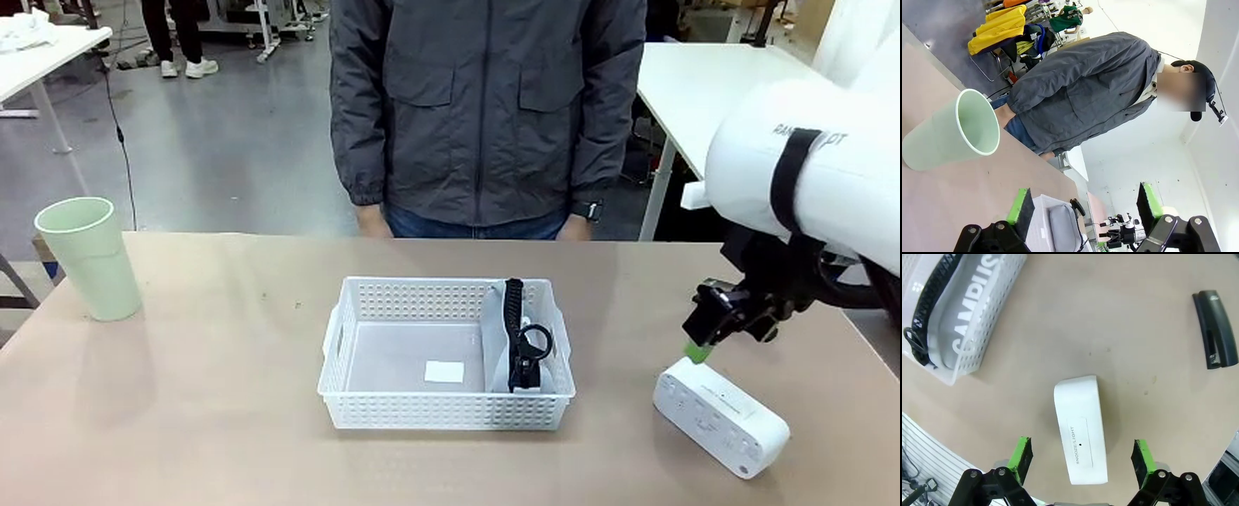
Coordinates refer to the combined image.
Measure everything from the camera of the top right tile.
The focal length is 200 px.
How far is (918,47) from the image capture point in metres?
1.126

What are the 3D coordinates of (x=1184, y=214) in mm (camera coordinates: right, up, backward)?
(1923, -1464, -2686)

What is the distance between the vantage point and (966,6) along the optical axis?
1934 mm

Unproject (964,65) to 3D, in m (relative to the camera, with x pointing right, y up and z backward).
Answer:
(-1.071, 0.628, -1.736)

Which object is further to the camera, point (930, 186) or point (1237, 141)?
point (1237, 141)

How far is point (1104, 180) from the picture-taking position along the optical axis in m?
3.502

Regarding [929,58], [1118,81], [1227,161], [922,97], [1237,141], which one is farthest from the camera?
[1227,161]

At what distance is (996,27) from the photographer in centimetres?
167.4

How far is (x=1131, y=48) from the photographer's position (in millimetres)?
642

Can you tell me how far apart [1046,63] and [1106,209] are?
2.779m

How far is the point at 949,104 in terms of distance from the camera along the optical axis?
19.8cm

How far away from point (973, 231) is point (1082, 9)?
3276 millimetres

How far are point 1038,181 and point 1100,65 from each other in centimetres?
48.2

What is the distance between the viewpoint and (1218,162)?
2155 millimetres

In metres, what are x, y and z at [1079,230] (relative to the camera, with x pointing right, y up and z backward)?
(0.029, -0.378, -0.639)

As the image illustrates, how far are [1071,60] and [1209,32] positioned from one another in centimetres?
195.0

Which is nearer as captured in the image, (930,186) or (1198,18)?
(930,186)

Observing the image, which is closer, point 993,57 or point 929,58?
point 929,58

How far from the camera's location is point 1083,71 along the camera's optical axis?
2.103 ft

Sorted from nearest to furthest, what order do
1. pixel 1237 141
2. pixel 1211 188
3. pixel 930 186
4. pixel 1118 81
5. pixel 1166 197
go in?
pixel 930 186, pixel 1118 81, pixel 1237 141, pixel 1211 188, pixel 1166 197

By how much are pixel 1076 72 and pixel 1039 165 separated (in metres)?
0.398

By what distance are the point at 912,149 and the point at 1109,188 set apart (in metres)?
3.493

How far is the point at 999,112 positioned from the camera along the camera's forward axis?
68.4cm
